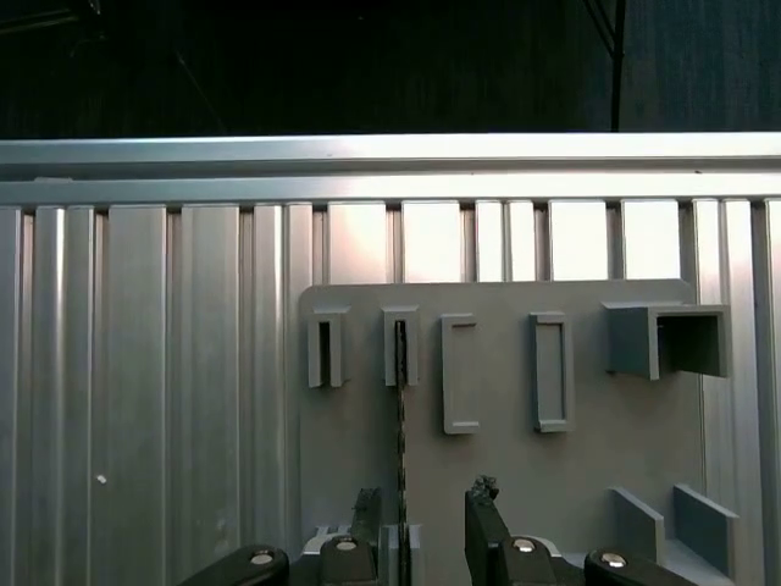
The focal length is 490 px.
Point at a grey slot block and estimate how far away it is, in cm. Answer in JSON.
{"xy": [552, 330], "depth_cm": 24.2}
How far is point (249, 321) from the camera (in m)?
0.256
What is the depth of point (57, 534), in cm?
25.3
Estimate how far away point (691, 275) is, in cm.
26.1
